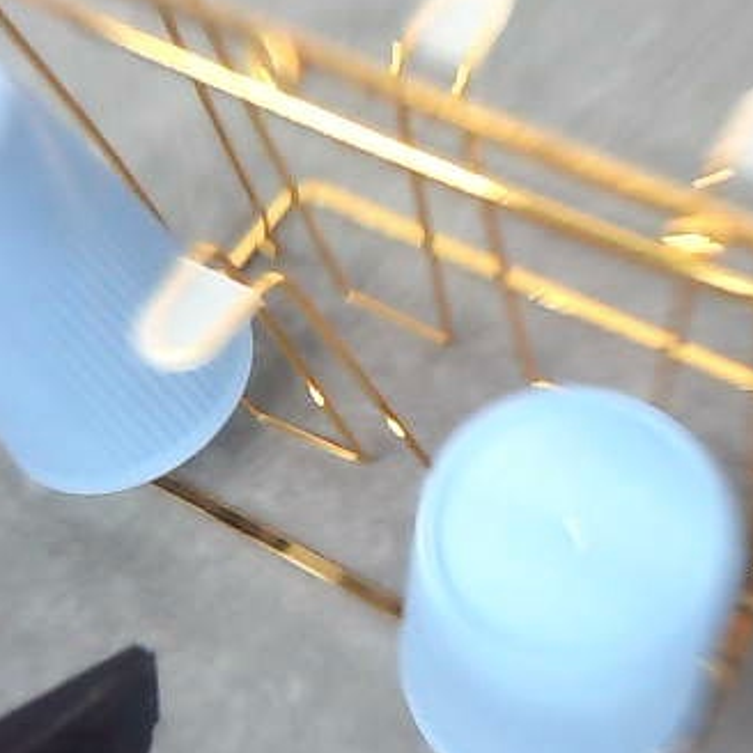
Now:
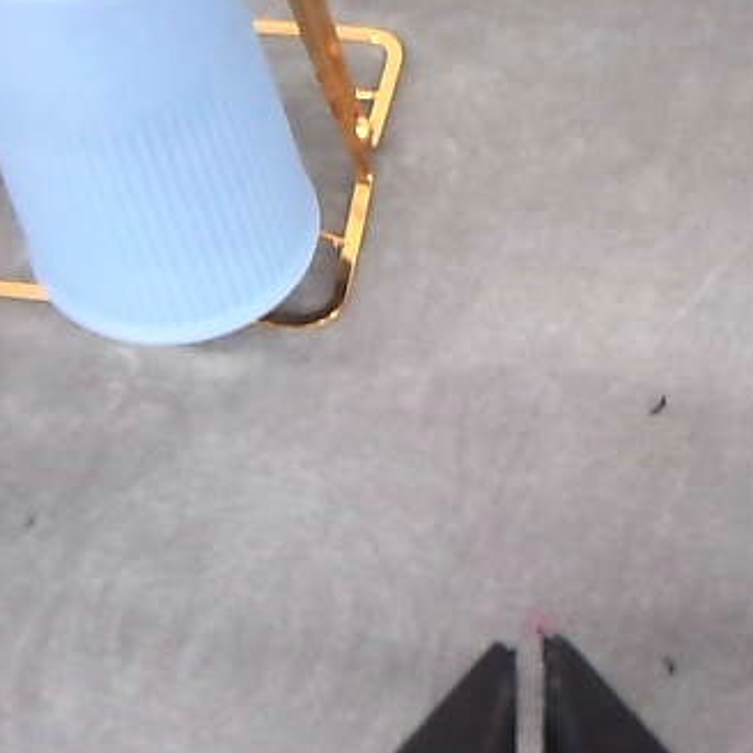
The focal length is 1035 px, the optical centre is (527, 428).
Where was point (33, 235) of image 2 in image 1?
[409, 697]
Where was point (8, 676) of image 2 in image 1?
out of view
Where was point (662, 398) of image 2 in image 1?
out of view
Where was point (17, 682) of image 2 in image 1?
out of view
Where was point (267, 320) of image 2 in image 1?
hidden
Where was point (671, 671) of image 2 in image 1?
out of view
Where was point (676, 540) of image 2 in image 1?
out of view
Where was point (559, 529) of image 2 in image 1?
out of view
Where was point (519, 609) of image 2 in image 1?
out of view
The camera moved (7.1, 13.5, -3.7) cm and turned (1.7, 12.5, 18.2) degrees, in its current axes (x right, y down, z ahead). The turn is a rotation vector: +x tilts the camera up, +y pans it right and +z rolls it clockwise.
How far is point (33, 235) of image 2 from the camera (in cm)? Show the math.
Match in image 1: (409, 697)
Lens distortion: small
Without the rotation = (409, 697) rotated by (-1.7, -12.5, -18.2) degrees = (274, 803)
Parallax in y = 803 - 235 = 568 px
Pixels from centre = 803 - 428 = 375 px
Depth = (focal length × move down - pixels from centre × move ahead) / parallax = (1035 × 13.5 - 375 × (-3.7)) / 568 = (13972.5 - (-1387.5)) / 568 = 15360 / 568 = 27.0 cm
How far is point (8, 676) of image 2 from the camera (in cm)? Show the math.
Match in image 1: out of view, so can't triangulate
Depth by eye ≈ 29.8 cm
